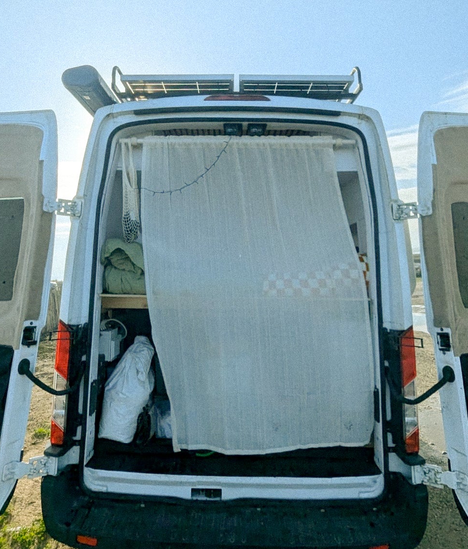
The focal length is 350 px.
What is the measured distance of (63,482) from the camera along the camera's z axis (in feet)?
5.76

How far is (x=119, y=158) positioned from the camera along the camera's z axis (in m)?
2.19

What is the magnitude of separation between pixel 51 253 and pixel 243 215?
110 centimetres

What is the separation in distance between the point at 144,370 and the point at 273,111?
175cm

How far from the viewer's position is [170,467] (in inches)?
77.9

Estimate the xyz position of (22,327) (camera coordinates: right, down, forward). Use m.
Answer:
(-1.01, 0.25, 1.65)

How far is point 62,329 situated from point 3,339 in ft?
0.83

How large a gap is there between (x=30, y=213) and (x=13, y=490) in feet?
4.25

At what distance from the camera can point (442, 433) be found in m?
3.61

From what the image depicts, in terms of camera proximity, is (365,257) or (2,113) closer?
(2,113)

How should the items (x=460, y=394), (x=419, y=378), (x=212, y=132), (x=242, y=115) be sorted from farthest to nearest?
(x=419, y=378)
(x=212, y=132)
(x=242, y=115)
(x=460, y=394)

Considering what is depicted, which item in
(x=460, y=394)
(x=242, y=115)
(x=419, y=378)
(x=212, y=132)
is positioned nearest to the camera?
(x=460, y=394)

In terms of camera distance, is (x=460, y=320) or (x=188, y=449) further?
(x=188, y=449)

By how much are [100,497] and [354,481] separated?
132cm

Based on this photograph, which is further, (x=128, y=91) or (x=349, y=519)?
(x=128, y=91)

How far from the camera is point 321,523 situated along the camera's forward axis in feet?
5.53

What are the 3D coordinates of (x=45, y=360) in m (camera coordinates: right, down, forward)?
(-3.46, 1.54, 6.34)

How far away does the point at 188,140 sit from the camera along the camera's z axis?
7.03ft

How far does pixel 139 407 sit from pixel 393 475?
144cm

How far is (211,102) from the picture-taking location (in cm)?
191

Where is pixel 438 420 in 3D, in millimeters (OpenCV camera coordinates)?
(2197, 1558, 3809)

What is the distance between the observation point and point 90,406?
1962 mm

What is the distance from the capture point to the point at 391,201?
6.04 ft
